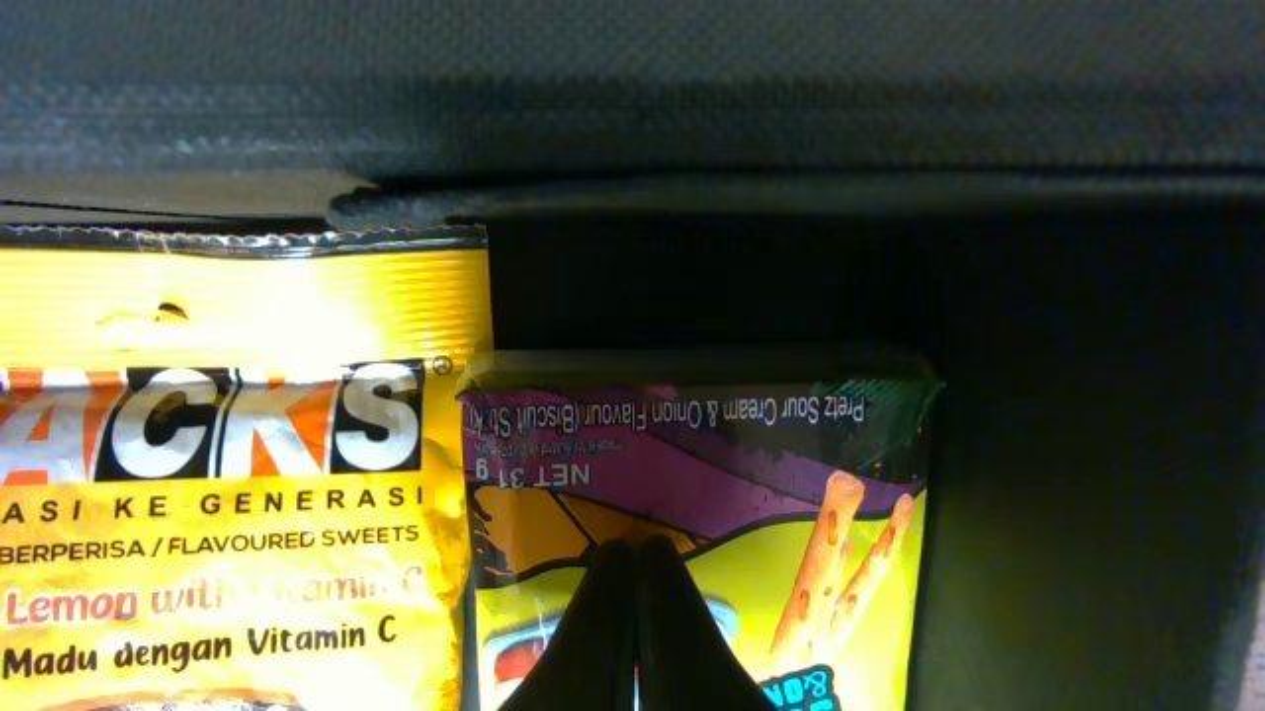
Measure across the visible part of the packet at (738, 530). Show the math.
Real span ≈ 7.1 cm
Endpoints: (473, 530), (922, 530)
Apparent span = 922 - 473 = 449 px
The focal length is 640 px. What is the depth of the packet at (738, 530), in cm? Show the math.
Distance from the camera = focal length · real span / apparent span = 640 · 7.1 / 449 = 10.1 cm
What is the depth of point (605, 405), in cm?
9.5
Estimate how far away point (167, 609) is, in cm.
10.2
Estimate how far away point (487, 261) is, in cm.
11.1
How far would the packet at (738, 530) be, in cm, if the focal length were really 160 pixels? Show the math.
Distance from the camera = focal length · real span / apparent span = 160 · 7.1 / 449 = 2.5 cm
